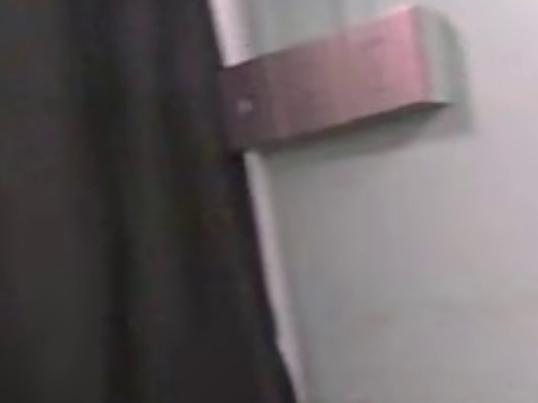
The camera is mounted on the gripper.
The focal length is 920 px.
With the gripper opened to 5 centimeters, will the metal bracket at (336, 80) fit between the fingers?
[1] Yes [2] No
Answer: [2] No
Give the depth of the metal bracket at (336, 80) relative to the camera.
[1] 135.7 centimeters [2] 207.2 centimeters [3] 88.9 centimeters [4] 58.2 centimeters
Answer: [3] 88.9 centimeters
